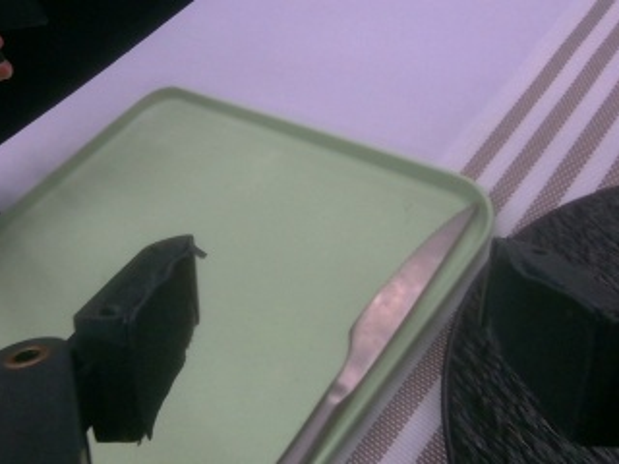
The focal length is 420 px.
Operator: is the knife at (x=395, y=298) nearer to camera compared to point (x=89, y=321)
Robot: no
Operator: Please tell me the depth of point (x=428, y=428) as seen from the camera.
Robot: Point (x=428, y=428) appears at a camera distance of 179 mm.
Operator: between point (x=490, y=49) and point (x=451, y=304) which is further from camera
Robot: Between point (x=490, y=49) and point (x=451, y=304), the greater distance from the camera belongs to point (x=490, y=49).
Operator: Guess how far point (x=573, y=391) is from the lens.
Robot: Point (x=573, y=391) is at a depth of 72 mm.
